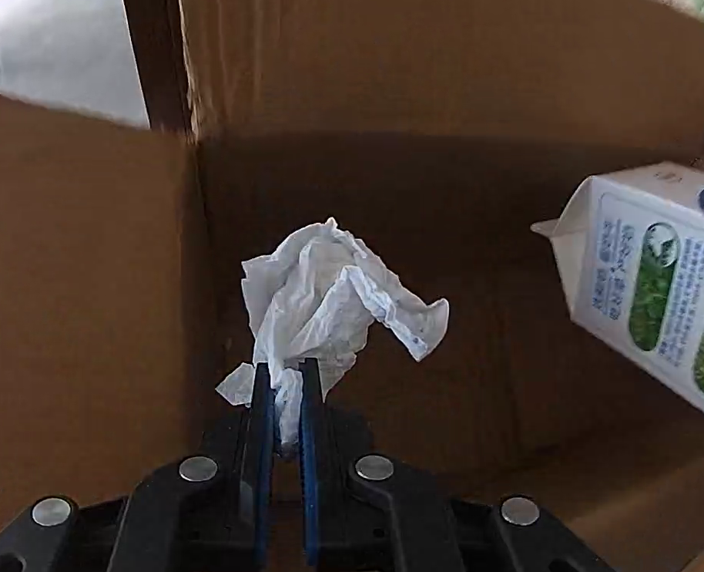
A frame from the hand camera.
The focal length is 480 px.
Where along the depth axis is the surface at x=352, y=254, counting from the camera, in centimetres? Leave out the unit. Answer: 13.0
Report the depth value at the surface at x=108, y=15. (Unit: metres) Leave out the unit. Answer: 1.115
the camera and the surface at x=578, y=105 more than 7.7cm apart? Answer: Yes
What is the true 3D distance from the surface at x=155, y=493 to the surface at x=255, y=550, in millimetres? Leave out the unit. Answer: 19
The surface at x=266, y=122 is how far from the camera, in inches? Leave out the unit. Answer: 6.4
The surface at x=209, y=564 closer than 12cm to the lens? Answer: Yes
